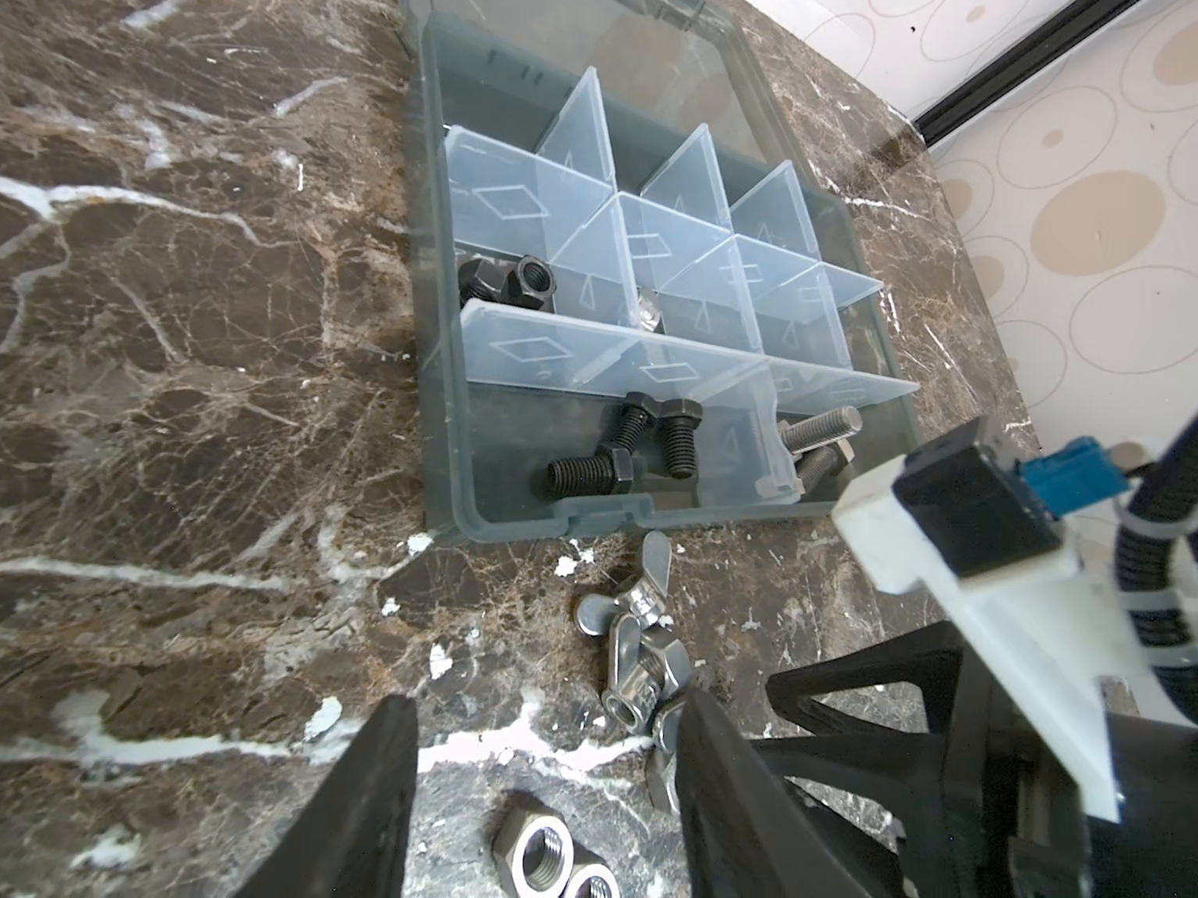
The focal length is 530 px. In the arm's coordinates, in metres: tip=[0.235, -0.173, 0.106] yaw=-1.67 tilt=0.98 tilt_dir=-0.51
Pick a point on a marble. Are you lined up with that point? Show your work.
Marble: at (130, 582)
Going straight down, the gripper lands at: (382, 703)
Error right in the image ≈ -0.076 m
Error up in the image ≈ 0.032 m
Image right, in the arm's axes = (cos(yaw), sin(yaw)) = (cos(-1.67), sin(-1.67)) = (-0.099, -0.995)
Image up, in the arm's axes = (-sin(yaw), cos(yaw)) = (0.995, -0.099)
Move = error right × image right + error up × image up = -0.076 × (-0.099, -0.995) + 0.032 × (0.995, -0.099) = (0.039, 0.072) m
Goal = tip + move = (0.235, -0.173) + (0.039, 0.072) = (0.274, -0.101) m
Length of the move = √(0.039² + 0.072²) = 0.082 m
Lined up (within 0.02 m)? 0.082 ≥ 0.02, so no
